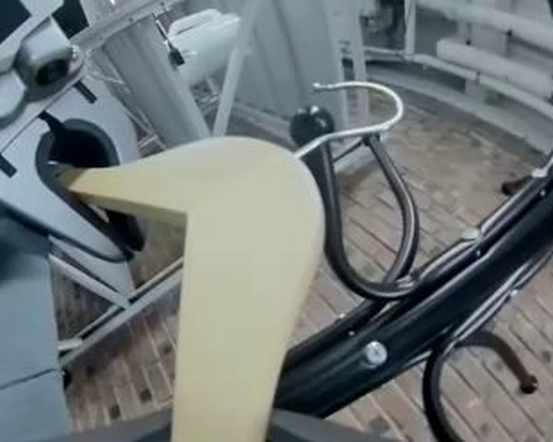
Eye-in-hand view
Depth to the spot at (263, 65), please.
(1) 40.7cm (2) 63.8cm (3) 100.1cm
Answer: (3) 100.1cm
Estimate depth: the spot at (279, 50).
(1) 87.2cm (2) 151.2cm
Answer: (1) 87.2cm
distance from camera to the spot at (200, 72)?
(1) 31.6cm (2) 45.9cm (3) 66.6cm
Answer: (3) 66.6cm
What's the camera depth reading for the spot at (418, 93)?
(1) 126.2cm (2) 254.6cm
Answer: (1) 126.2cm
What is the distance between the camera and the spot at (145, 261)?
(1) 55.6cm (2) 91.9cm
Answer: (2) 91.9cm
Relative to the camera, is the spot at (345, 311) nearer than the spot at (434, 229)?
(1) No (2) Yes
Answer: (2) Yes
